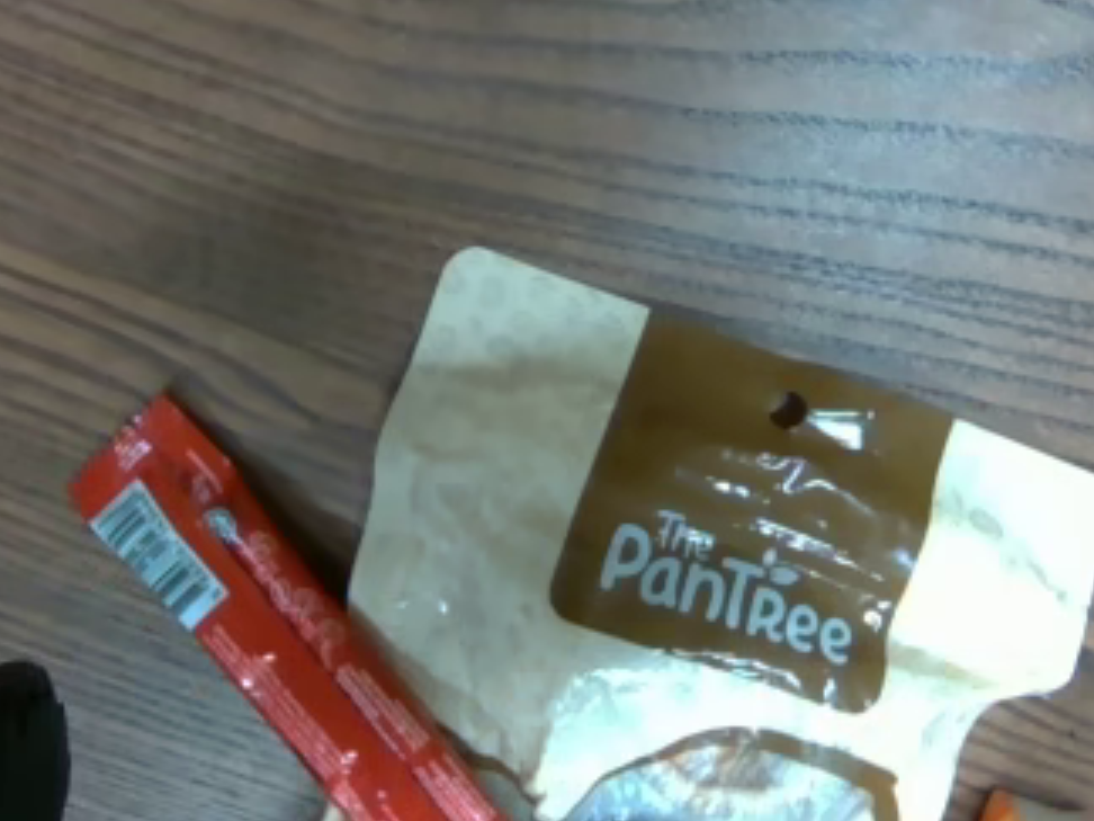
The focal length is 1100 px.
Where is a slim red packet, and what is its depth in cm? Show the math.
Location: (167, 505)
Edges: (284, 739), (376, 659)
Span in the image = √((376 - 284)² + (739 - 659)²) = 122 px
Physical span ≈ 2.7 cm
Distance = focal length · physical span / span in the image = 1100 · 2.7 / 122 = 24.3 cm
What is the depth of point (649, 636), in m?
0.218
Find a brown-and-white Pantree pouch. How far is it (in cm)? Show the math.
Location: (714, 576)
Edges: (368, 526), (965, 732)
Span in the image = √((965 - 368)² + (732 - 526)²) = 632 px
Physical span ≈ 13.6 cm
Distance = focal length · physical span / span in the image = 1100 · 13.6 / 632 = 23.7 cm
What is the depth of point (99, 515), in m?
0.236
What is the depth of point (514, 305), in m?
0.232
